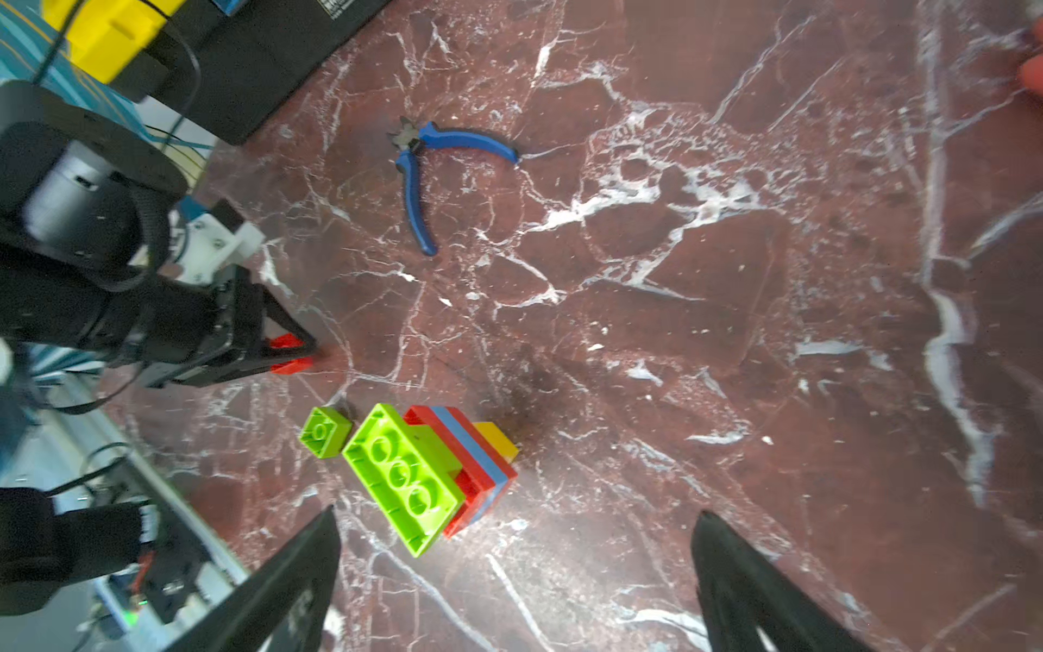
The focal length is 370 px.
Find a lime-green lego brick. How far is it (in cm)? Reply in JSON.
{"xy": [400, 458], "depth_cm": 18.3}
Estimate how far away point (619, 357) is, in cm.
28.0
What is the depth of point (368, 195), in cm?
40.6
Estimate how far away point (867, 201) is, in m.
0.249
